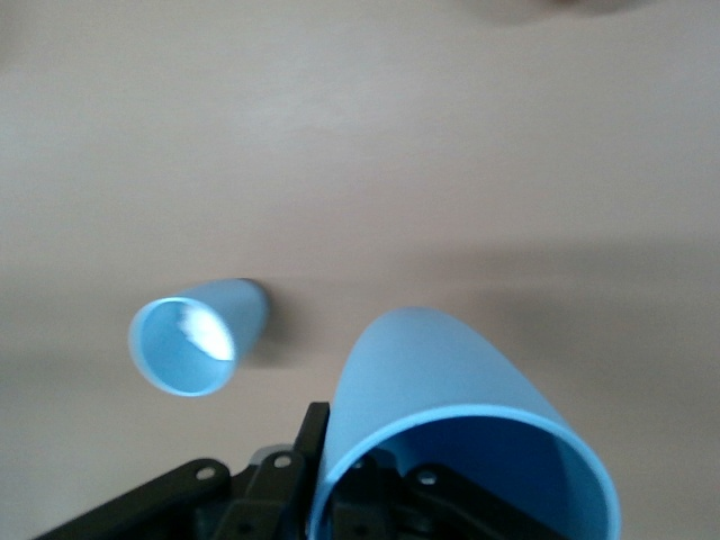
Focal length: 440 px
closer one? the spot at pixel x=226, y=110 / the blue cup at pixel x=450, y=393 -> the blue cup at pixel x=450, y=393
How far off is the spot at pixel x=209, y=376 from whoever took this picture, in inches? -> 14.4 in
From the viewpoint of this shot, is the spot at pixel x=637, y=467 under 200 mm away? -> no
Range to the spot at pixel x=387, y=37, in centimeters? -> 34.7 cm
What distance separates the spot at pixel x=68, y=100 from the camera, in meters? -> 0.392 m
